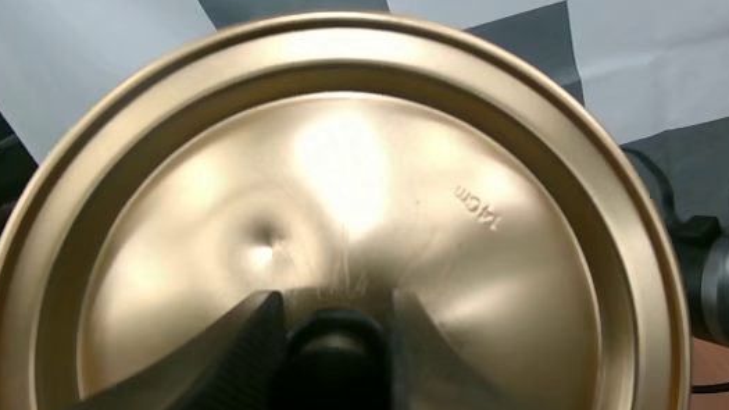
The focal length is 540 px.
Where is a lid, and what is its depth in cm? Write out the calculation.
Pixel: (322, 159)
Opposite edges: (17, 207), (676, 274)
Size in the image = sqrt((676 - 17)^2 + (274 - 207)^2) = 662 px
Physical size: about 17.2 cm
Depth = focal length * physical size / size in the image = 540 * 17.2 / 662 = 14.0 cm
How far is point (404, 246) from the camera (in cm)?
14.6
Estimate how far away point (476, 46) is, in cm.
14.7
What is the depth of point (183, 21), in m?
0.482
